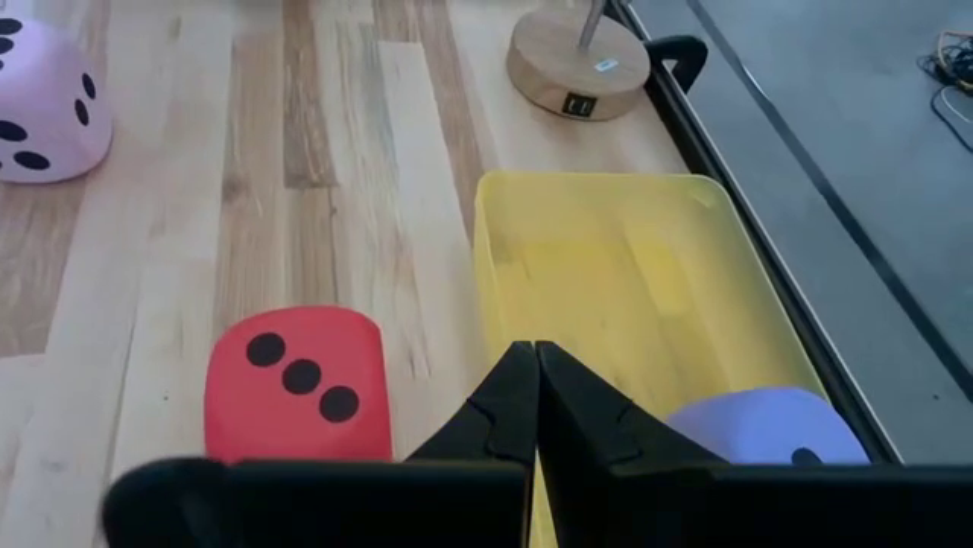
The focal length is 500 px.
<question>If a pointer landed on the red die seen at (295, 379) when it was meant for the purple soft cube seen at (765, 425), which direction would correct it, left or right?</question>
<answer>right</answer>
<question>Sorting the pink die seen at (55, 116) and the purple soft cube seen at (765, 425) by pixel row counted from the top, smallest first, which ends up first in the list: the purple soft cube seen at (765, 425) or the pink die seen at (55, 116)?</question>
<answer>the pink die</answer>
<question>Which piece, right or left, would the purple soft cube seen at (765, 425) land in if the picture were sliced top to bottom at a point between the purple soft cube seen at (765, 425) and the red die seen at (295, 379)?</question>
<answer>right</answer>
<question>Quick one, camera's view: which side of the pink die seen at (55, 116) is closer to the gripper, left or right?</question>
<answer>right</answer>
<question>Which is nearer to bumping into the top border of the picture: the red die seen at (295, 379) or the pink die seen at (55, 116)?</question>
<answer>the pink die</answer>
